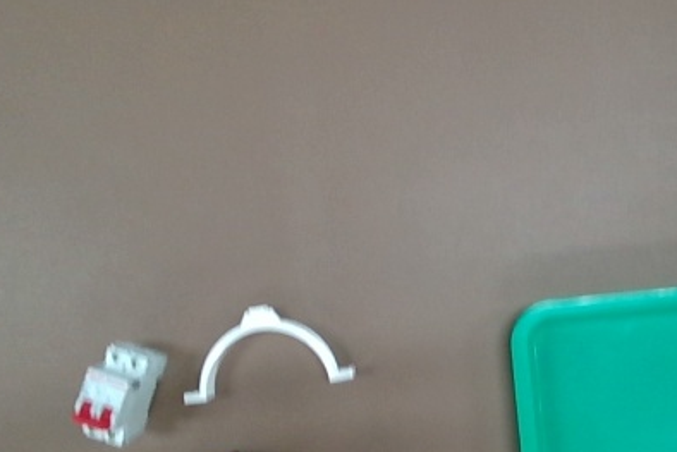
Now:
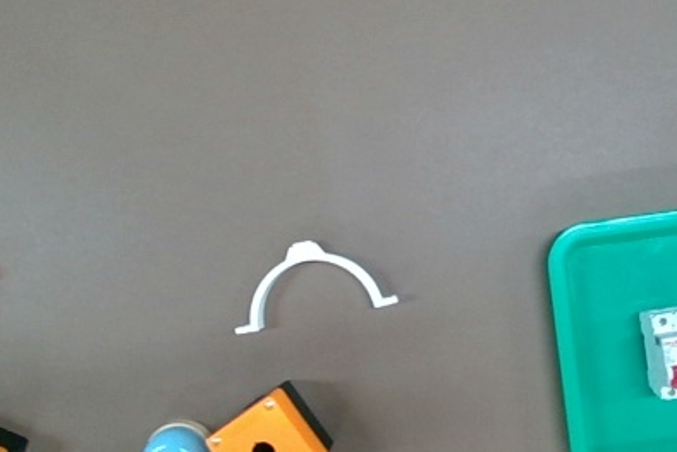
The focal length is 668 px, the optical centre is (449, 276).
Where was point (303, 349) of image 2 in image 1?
[253, 420]
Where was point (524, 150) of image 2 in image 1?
[492, 223]
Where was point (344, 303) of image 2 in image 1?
[298, 373]
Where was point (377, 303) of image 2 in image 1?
[332, 374]
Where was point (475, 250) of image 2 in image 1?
[437, 323]
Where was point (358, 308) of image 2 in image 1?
[312, 379]
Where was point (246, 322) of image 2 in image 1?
[196, 388]
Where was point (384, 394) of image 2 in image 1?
out of view
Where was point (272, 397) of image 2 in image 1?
out of view
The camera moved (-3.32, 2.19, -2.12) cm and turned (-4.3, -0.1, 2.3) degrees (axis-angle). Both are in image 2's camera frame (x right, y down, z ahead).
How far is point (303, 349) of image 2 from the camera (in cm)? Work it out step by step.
Same point in image 1: (253, 420)
Lens distortion: small
Without the rotation = (253, 420) rotated by (4.3, 0.1, -2.3) degrees = (262, 376)
Shift in x = 262 − 303 = -41 px
Pixels from centre = 262 − 449 = -187 px
Depth = (focal length × move right − pixels from centre × move ahead) / shift = (668 × (-3.32) − (-187) × (-2.12)) / (-41) = (-2217.76 − 396.44) / (-41) = -2614.2 / (-41) = 63.8 cm
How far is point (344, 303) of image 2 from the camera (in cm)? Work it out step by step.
Same point in image 1: (298, 373)
Lens distortion: small
Without the rotation = (298, 373) rotated by (4.3, 0.1, -2.3) degrees = (303, 328)
Shift in x = 303 − 344 = -41 px
Pixels from centre = 303 − 449 = -146 px
Depth = (focal length × move right − pixels from centre × move ahead) / shift = (668 × (-3.32) − (-146) × (-2.12)) / (-41) = (-2217.76 − 309.52) / (-41) = -2527.28 / (-41) = 61.6 cm
